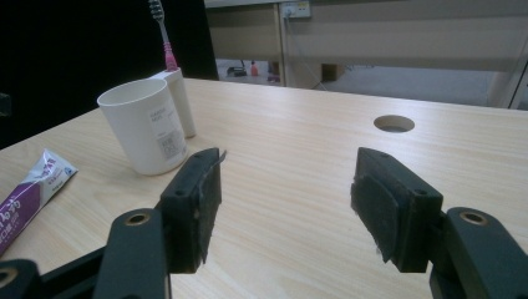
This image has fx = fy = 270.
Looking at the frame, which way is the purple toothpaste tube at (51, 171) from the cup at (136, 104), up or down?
down
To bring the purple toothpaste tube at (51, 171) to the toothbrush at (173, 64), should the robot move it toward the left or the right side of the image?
right
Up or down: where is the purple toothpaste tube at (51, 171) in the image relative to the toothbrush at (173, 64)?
down
